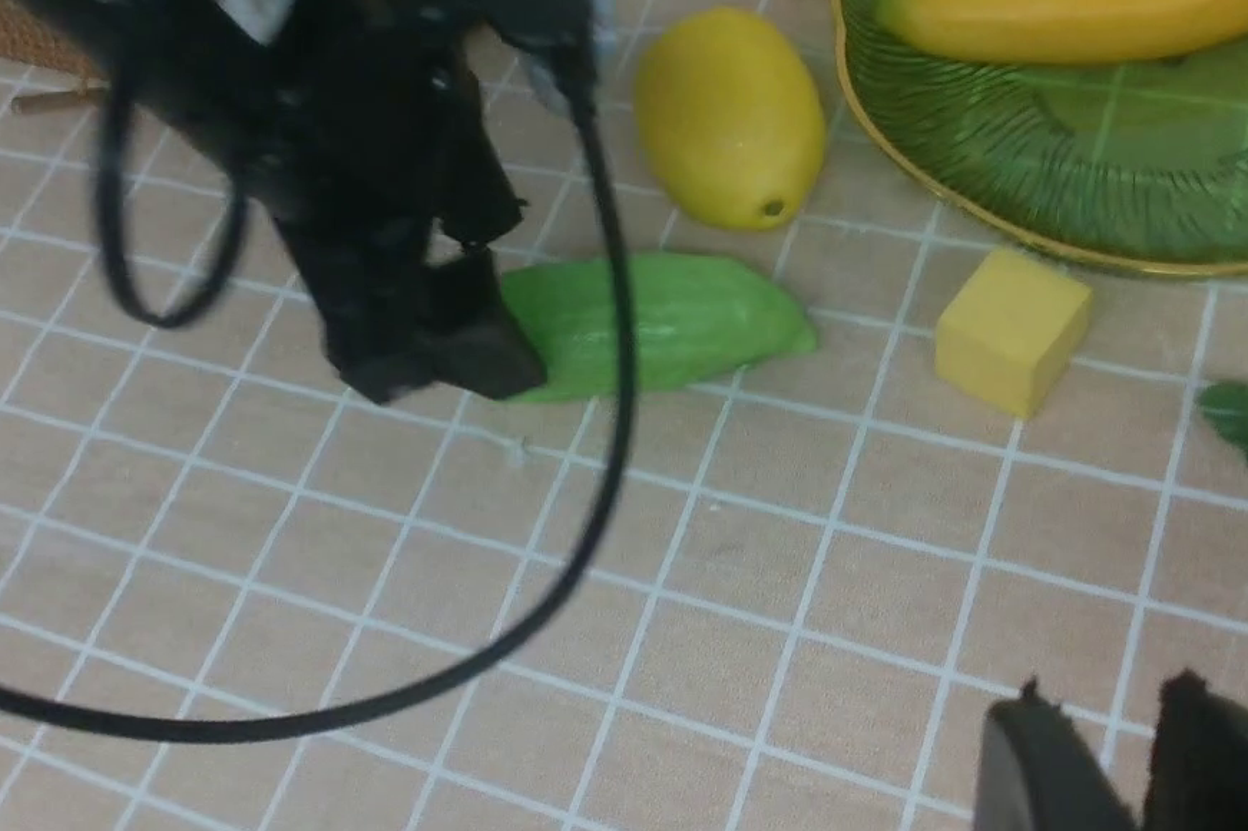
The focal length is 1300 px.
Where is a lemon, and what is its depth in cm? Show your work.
Location: (730, 116)
Edge pixels: (694, 13), (767, 230)
Size in the image = sqrt((767 - 694)^2 + (230 - 13)^2) = 229 px
Real size ≈ 8.2 cm
Depth = focal length * real size / size in the image = 1300 * 8.2 / 229 = 46.6 cm
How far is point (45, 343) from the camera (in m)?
0.538
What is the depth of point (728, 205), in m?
0.461
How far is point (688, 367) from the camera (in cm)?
43.9
